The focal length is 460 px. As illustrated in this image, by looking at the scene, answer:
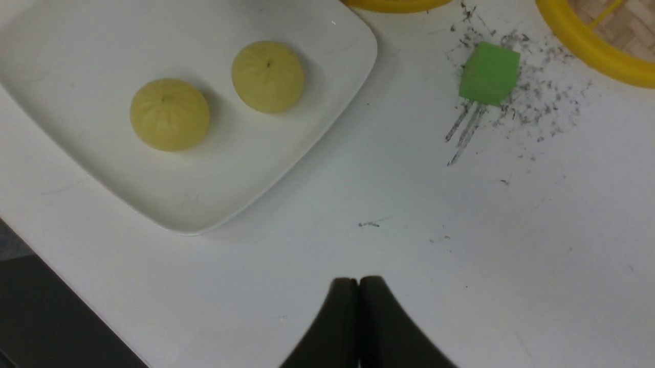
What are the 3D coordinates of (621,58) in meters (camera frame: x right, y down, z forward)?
(0.251, -0.119, 0.411)

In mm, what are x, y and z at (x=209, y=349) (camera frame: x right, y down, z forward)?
(-90, 110, 327)

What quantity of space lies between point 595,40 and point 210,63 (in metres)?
0.335

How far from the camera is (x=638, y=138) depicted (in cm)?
41.1

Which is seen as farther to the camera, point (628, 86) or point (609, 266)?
point (628, 86)

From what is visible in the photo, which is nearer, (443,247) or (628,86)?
(443,247)

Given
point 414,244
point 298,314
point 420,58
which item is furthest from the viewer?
point 420,58

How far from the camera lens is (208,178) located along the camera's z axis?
353 millimetres

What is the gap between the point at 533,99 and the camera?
1.347ft

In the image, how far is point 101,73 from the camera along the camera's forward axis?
36.8 cm

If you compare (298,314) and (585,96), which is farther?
(585,96)

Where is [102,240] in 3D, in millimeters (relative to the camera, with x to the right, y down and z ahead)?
(-170, 35, 338)

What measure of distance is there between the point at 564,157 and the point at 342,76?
0.661ft

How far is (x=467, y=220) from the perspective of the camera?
374 mm

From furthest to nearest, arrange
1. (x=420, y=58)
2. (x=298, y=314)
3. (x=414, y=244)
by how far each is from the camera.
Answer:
(x=420, y=58) → (x=414, y=244) → (x=298, y=314)

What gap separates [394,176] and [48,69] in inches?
11.20

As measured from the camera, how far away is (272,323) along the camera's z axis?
336mm

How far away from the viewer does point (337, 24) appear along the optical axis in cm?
39.0

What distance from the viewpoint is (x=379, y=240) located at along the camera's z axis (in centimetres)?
36.1

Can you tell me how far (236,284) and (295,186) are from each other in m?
0.087

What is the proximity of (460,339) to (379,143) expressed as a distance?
0.165 m

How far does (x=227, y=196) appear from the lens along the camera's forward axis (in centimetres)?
35.0

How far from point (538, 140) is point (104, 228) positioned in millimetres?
355
